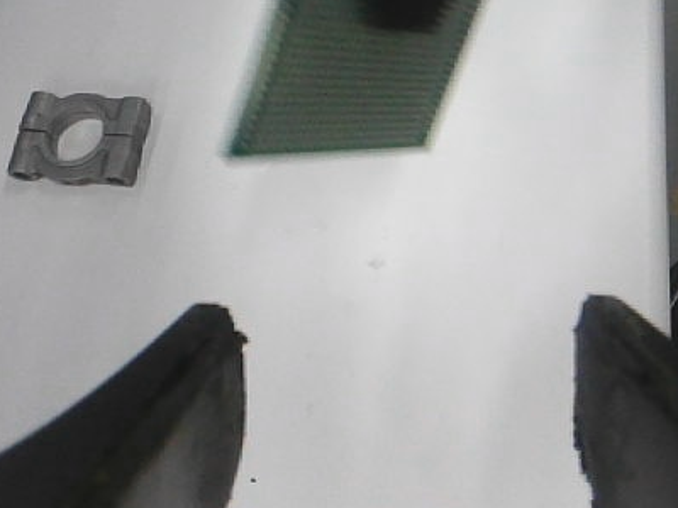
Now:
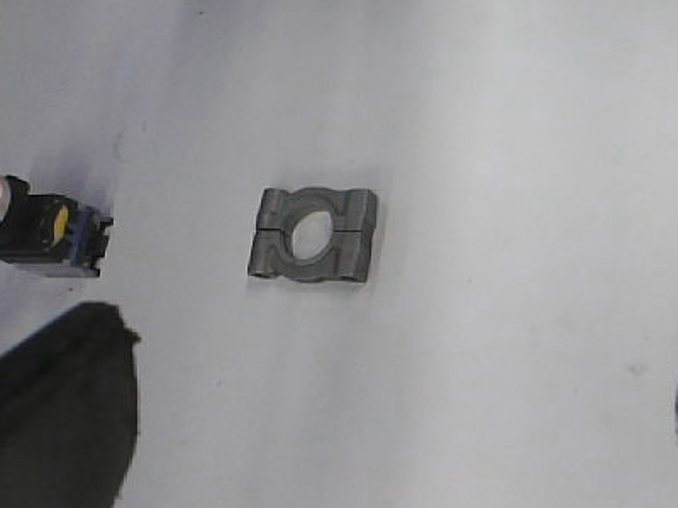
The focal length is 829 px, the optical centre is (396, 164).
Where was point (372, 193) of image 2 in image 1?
[146, 103]
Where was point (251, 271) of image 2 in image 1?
[12, 170]
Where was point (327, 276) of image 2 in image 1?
[93, 178]
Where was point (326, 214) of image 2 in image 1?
[97, 120]
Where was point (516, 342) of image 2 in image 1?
[272, 242]
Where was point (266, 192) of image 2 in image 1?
[35, 95]
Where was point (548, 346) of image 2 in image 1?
[301, 245]
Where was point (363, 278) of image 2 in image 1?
[130, 182]
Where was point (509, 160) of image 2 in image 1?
hidden
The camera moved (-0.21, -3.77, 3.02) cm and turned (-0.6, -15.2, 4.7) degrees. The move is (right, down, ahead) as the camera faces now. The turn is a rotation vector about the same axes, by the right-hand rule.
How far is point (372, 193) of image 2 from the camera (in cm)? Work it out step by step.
Same point in image 1: (146, 103)
Lens distortion: small
With the camera's turn undone = (146, 103) rotated by (0.6, 15.2, -4.7) degrees = (369, 108)
Disparity in y = 108 - 193 = -85 px
Pixels from centre = 108 - 164 = -56 px
Depth = (focal length * move down - pixels from centre * move ahead) / disparity = (829 * (-3.77) - (-56) * 3.02) / (-85) = (-3125.33 - (-169.12)) / (-85) = -2956.21 / (-85) = 34.8 cm
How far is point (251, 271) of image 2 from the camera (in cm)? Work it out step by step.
Same point in image 1: (12, 170)
Lens distortion: small
With the camera's turn undone = (12, 170) rotated by (0.6, 15.2, -4.7) degrees = (256, 181)
Disparity in y = 181 - 271 = -90 px
Pixels from centre = 181 - 164 = 17 px
Depth = (focal length * move down - pixels from centre * move ahead) / disparity = (829 * (-3.77) - 17 * 3.02) / (-90) = (-3125.33 - 51.34) / (-90) = -3176.67 / (-90) = 35.3 cm
